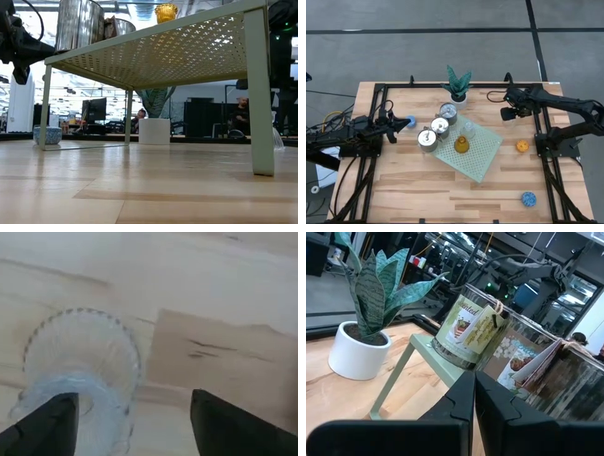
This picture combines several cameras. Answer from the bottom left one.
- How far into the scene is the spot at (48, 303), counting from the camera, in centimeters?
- Its depth is about 17.4 cm.
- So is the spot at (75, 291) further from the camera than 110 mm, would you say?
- yes
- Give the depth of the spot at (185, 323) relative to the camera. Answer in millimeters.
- It's roughly 190 mm from the lens.
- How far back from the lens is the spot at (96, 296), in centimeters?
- Roughly 17.8 cm from the viewpoint.
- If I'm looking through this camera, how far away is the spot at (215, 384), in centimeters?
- Estimated at 19.9 cm.
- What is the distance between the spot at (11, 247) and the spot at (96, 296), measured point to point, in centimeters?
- My estimate is 5.7 cm.
